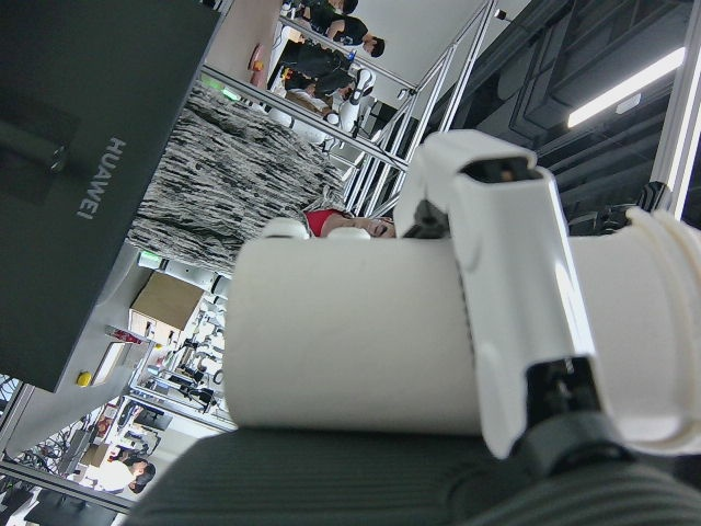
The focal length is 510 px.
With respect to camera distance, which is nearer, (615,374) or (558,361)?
(558,361)

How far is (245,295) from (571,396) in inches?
2.82

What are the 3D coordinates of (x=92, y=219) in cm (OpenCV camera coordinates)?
(-31.9, -5.8, 62.6)

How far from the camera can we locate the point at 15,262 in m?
0.610

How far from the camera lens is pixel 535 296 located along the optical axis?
0.085m

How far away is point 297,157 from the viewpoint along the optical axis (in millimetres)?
1383

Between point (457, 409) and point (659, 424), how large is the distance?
4.3 centimetres

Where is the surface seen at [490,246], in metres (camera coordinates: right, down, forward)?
(0.024, -0.004, 0.090)

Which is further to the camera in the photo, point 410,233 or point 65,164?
point 65,164

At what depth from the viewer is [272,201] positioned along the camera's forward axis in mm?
1358

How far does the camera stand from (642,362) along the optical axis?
0.346 feet

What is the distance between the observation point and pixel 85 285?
2.041 feet

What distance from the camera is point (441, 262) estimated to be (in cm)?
12.0

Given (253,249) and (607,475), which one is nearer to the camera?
(607,475)

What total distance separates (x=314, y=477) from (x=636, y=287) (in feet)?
0.260

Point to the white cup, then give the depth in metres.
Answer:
[363, 333], 0.111 metres

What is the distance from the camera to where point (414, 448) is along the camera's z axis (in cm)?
10.9
